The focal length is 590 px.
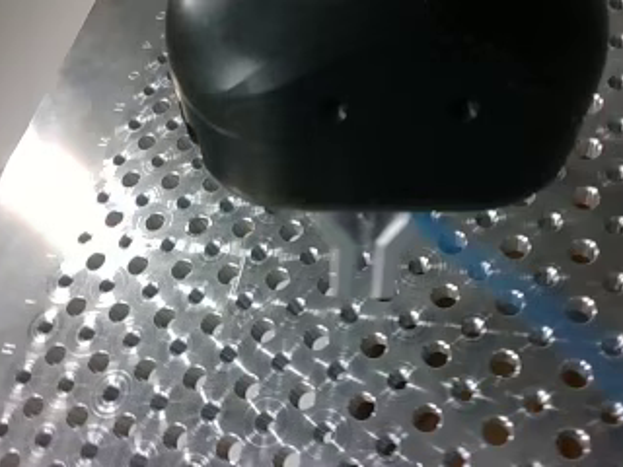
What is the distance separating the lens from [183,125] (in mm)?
267

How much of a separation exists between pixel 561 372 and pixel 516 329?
0.058 feet

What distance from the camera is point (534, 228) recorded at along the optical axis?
19.8 cm

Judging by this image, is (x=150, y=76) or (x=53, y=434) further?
(x=150, y=76)

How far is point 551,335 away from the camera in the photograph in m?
0.180

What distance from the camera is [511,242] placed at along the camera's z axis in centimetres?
19.8

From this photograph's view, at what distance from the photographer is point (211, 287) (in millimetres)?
222

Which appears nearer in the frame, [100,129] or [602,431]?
[602,431]

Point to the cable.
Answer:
[534, 302]

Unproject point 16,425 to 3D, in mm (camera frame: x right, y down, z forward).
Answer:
(-106, 69, 213)

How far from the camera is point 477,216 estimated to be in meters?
0.205

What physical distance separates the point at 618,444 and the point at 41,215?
23.6cm

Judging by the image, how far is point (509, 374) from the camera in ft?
0.584

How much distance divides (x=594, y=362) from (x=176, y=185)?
6.73 inches

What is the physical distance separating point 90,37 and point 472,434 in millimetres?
273

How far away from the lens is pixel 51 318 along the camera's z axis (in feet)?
0.766

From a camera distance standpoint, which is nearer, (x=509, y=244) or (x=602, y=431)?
(x=602, y=431)

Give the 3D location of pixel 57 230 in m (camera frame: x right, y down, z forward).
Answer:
(-0.108, -0.001, 0.255)
